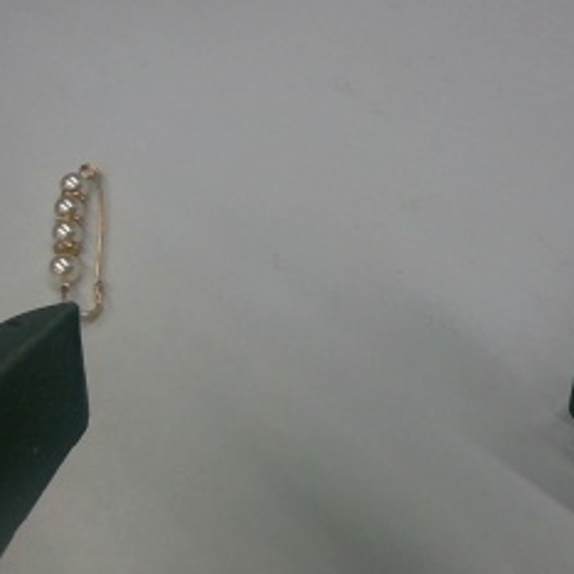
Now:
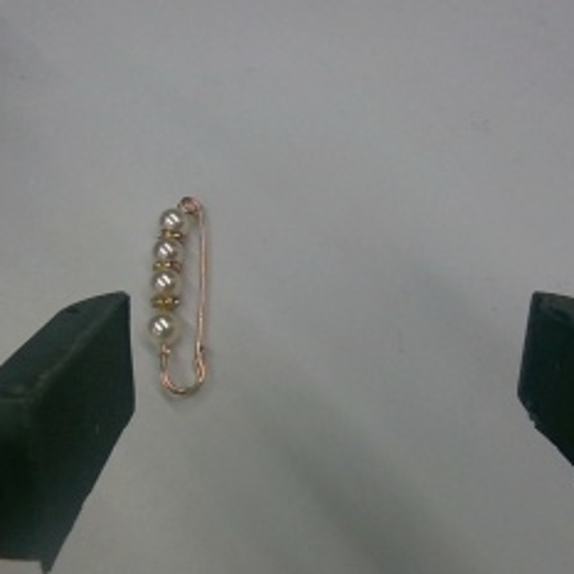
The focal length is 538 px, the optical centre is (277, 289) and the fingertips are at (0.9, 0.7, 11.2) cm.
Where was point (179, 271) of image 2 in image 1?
[80, 223]
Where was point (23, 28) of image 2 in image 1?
out of view
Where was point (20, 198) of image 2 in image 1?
out of view
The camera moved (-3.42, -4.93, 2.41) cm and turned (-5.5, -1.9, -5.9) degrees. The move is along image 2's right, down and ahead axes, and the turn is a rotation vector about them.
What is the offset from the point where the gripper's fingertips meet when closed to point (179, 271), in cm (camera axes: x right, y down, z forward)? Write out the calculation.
Match in image 1: (80, 223)
Lens distortion: small
Without the rotation = (80, 223) rotated by (5.5, 1.9, 5.9) degrees = (107, 152)
Disparity in y = 152 - 271 = -119 px
Pixels from centre = 152 - 289 = -137 px
Depth = (focal length * move down - pixels from centre * move ahead) / disparity = (538 * (-4.93) - (-137) * 2.41) / (-119) = (-2652.34 - (-330.17)) / (-119) = -2322.17 / (-119) = 19.5 cm
Right of the camera = (x - centre x) * depth / focal length = (179 - 277) * 19.5 / 538 = -3.6 cm
Down from the camera = (y - centre y) * depth / focal length = (271 - 289) * 19.5 / 538 = -0.7 cm
From the fingertips = (right, down, depth) - fingertips = (-3.6, -0.7, 19.5) - (0.9, 0.7, 11.2) = (-4.5, -1.4, 8.3) cm
Between the fingers? no
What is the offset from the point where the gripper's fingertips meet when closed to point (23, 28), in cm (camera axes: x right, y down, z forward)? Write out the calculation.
Match in image 1: out of view, so can't triangulate
Depth: about 25.6 cm
Right of the camera: about -12.2 cm
Down from the camera: about -12.6 cm
From the fingertips = (right, down, depth) - fingertips = (-12.2, -12.6, 25.6) - (0.9, 0.7, 11.2) = (-13.1, -13.3, 14.4) cm
Between the fingers? no
